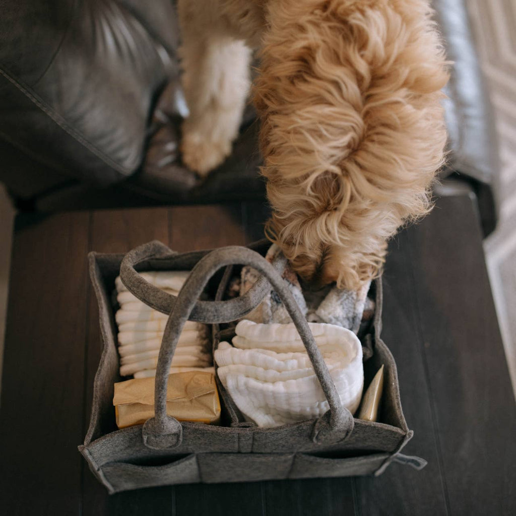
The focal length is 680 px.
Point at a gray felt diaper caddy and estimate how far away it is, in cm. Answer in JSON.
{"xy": [236, 434], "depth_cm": 70.5}
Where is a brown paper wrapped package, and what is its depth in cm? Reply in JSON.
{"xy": [179, 399], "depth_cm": 71.1}
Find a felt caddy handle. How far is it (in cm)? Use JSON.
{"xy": [182, 312], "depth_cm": 59.3}
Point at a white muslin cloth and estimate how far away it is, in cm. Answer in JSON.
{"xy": [288, 371], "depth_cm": 70.2}
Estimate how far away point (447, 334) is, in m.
0.912
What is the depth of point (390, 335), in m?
0.909
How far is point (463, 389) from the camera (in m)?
0.883
